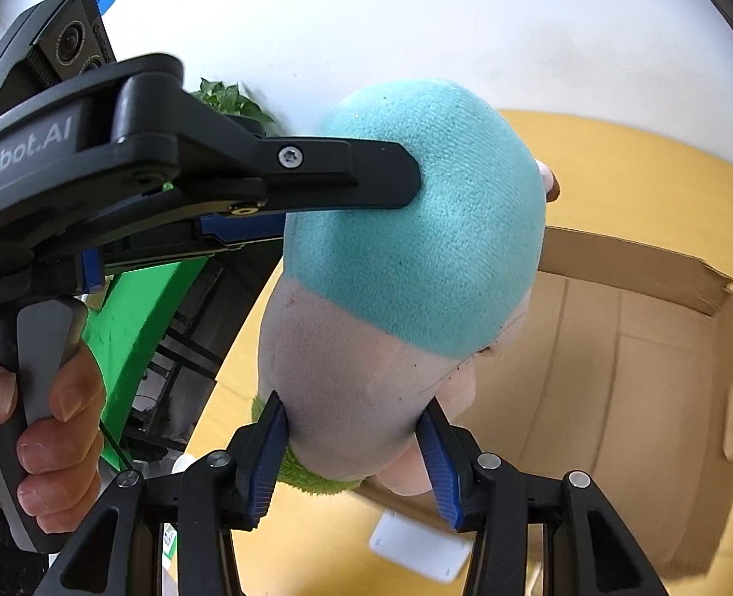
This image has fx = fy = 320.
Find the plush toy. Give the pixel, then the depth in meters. <406, 247>, 0.092 metres
